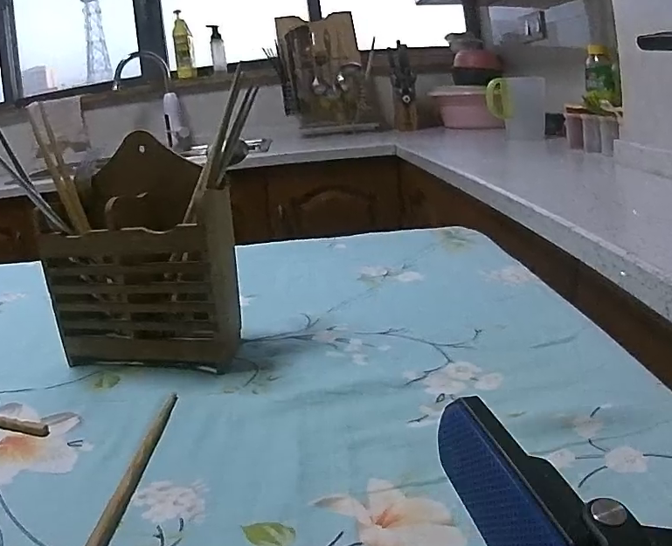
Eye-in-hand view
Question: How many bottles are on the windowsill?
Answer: There are two bottles on the windowsill.

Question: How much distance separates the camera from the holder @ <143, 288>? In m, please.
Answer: 0.39

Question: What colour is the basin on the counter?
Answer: The basin is pink.

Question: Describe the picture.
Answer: A kitchen with a table covered by a floral cloth, a wooden utensil holder standing on it, and a counter with a sink and kitchenware behind.

